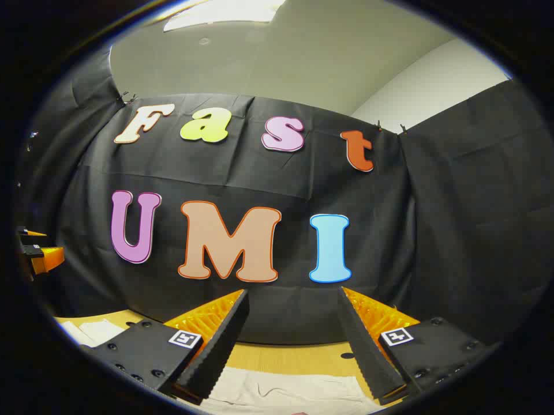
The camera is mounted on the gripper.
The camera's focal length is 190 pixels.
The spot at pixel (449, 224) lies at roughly 61.1 centimeters from the camera.
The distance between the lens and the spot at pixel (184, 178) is 64.4 centimeters.
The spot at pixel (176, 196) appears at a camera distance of 62.3 centimeters.
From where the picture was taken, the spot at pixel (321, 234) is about 66.9 centimeters away.
